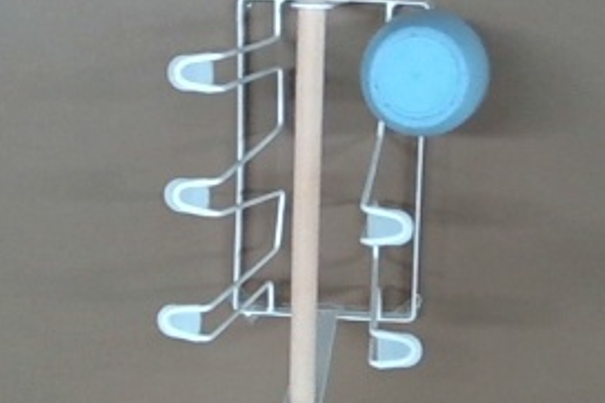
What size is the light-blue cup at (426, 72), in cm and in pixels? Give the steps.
Actual size ~ 6.6 cm
Edges: (361, 72), (488, 72)
Size in the image = 488 - 361 = 127 px
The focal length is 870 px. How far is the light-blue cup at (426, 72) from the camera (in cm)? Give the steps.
Distance from the camera = focal length * actual size / size in the image = 870 * 6.6 / 127 = 45.2 cm
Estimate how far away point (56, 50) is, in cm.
61.7
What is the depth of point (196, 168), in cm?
62.5
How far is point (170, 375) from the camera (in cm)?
65.2
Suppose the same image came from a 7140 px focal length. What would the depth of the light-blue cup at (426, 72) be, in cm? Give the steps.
Distance from the camera = focal length * actual size / size in the image = 7140 * 6.6 / 127 = 371.1 cm
